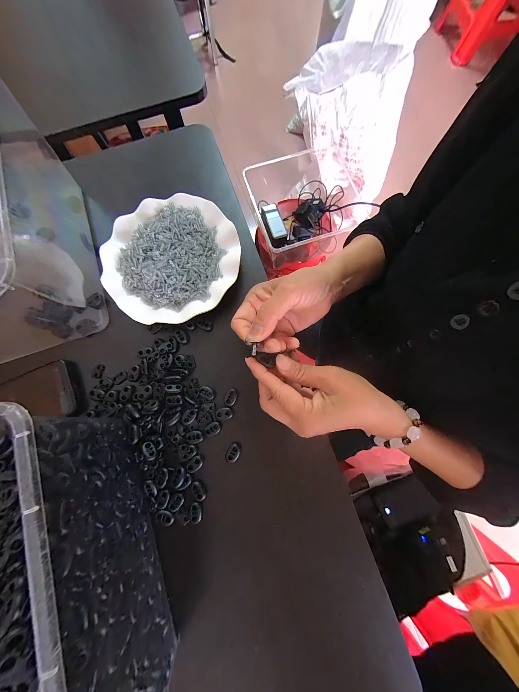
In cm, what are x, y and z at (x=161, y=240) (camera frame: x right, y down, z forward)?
(-13.0, -14.0, 29.0)

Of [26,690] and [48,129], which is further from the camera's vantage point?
[48,129]

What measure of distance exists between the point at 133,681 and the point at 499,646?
644 millimetres

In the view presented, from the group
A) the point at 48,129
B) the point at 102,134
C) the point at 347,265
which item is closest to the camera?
the point at 347,265

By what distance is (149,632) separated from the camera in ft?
0.640

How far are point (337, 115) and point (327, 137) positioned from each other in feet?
0.191

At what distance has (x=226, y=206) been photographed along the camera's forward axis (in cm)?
33.6

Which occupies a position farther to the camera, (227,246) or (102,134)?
(102,134)

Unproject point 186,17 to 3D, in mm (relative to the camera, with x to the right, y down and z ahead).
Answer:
(-483, -2163, 1437)

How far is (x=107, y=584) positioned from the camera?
167 millimetres

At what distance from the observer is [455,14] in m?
1.433

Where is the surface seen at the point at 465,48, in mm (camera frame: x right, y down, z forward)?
(1294, -1866, 1368)

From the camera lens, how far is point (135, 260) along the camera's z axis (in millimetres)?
280

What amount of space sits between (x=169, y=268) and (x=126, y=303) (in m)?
0.072

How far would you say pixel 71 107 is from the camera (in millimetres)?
904

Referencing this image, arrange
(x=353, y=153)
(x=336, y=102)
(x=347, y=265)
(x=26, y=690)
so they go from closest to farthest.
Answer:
(x=26, y=690) → (x=347, y=265) → (x=336, y=102) → (x=353, y=153)

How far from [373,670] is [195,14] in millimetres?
2940

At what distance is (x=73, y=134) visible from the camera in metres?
0.386

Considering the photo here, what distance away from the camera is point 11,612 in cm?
12.4

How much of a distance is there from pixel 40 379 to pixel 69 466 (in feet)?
0.570

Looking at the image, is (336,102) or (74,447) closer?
(74,447)

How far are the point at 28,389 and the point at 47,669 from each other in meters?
0.270

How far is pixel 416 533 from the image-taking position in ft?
1.536
